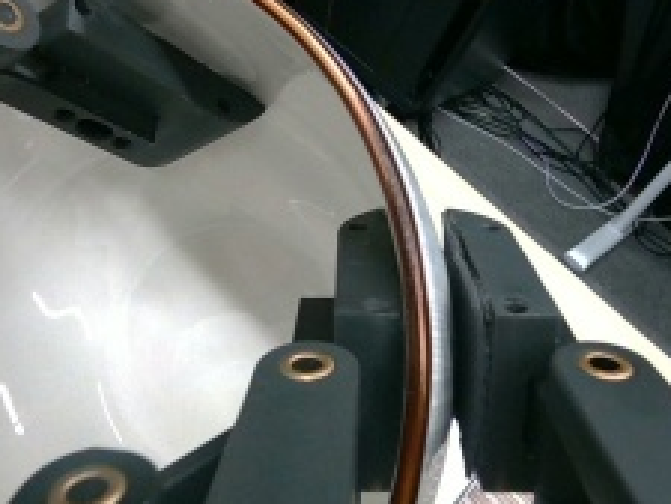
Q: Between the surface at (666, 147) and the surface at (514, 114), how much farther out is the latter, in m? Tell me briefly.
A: Roughly 0.38 m.
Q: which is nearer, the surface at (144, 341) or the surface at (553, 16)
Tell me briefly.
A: That would be the surface at (144, 341).
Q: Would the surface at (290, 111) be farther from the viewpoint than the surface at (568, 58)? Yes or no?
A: No.
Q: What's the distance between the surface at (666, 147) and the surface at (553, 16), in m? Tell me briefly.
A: Best guess: 0.57 m.
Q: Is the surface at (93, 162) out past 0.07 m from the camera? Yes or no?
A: Yes.
